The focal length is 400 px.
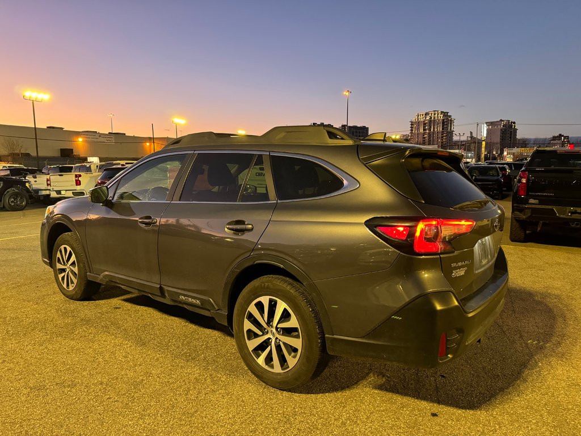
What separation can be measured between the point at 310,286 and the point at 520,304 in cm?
322

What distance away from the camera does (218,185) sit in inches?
131

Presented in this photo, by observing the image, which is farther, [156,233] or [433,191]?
[156,233]

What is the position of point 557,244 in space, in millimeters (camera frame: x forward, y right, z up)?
(8102, 5378, -531)

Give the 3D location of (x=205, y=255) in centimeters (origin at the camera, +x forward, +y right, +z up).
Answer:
(313, -66, -29)

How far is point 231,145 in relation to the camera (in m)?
3.36

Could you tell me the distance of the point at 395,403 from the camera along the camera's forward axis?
105 inches

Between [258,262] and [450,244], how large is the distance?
4.10 ft

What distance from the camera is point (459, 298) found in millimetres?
2414

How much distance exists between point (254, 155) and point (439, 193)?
140 cm

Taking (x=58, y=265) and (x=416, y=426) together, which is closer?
(x=416, y=426)

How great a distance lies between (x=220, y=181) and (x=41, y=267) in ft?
14.8

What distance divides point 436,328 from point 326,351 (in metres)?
0.74

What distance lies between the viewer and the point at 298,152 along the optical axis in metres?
2.90

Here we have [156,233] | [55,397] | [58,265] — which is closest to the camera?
[55,397]

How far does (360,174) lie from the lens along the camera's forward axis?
8.44 ft

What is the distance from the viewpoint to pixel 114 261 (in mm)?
3967

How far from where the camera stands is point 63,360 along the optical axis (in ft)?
10.6

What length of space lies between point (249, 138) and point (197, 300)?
54.9 inches

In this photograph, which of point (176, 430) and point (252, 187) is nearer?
point (176, 430)

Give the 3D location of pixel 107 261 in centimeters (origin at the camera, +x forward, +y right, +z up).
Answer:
(406, -185, -44)

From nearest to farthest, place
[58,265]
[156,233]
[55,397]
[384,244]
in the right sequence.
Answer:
[384,244]
[55,397]
[156,233]
[58,265]

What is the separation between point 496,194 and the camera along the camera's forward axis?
719 inches
